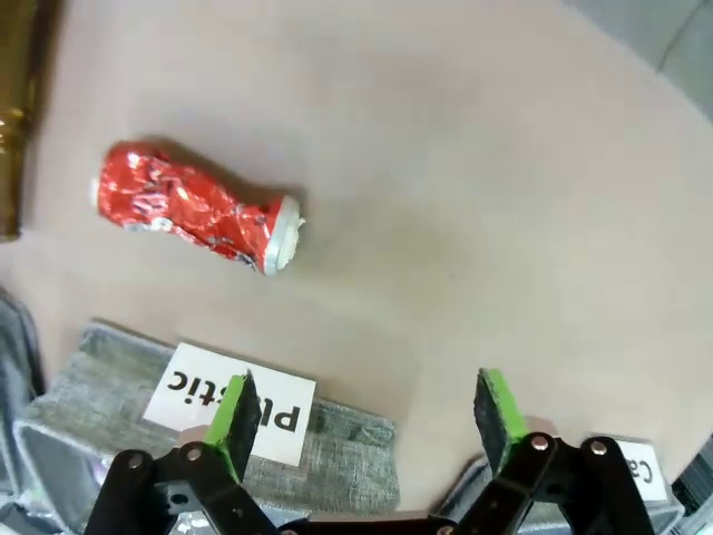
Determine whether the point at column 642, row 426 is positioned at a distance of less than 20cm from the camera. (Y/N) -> N
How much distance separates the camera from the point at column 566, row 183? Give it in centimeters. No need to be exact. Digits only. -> 25
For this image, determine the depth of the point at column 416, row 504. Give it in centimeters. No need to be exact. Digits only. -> 36
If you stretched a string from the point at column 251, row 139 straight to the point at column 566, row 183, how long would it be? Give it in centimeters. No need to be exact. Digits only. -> 21
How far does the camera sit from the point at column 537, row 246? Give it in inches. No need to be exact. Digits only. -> 10
